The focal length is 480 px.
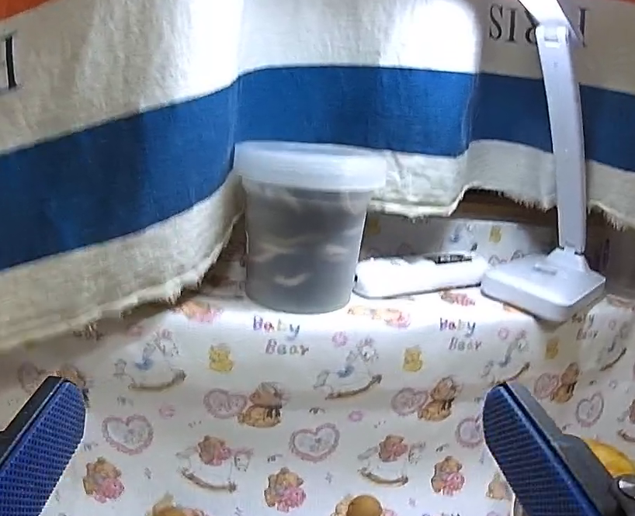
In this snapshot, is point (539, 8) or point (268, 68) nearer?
point (539, 8)

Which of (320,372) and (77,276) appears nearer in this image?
(77,276)

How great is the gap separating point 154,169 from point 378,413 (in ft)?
0.747

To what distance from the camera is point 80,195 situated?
234 mm

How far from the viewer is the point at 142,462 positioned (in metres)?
0.303

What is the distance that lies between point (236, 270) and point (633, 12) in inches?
15.66

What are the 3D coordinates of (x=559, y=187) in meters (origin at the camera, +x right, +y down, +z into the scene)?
(0.215, -0.060, 0.382)

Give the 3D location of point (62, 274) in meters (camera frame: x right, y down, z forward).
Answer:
(-0.139, 0.010, 0.235)

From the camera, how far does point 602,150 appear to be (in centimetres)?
34.2

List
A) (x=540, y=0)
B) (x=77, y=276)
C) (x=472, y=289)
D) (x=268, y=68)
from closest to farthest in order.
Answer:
1. (x=77, y=276)
2. (x=540, y=0)
3. (x=268, y=68)
4. (x=472, y=289)

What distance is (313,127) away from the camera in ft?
1.178

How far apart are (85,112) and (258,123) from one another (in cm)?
13.9

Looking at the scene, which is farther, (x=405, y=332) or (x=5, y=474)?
(x=405, y=332)

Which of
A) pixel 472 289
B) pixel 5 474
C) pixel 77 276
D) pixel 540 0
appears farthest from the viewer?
pixel 472 289

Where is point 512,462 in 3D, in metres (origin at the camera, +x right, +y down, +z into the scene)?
(0.044, 0.046, 0.094)

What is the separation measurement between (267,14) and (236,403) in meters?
0.276

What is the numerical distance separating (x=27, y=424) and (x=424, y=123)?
318 mm

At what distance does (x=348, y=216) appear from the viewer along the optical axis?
0.310 meters

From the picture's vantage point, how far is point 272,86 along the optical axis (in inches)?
13.41

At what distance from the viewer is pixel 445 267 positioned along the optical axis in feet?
1.292

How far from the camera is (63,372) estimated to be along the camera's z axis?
0.920 feet

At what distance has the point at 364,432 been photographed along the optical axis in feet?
1.100

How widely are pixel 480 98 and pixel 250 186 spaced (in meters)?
0.244
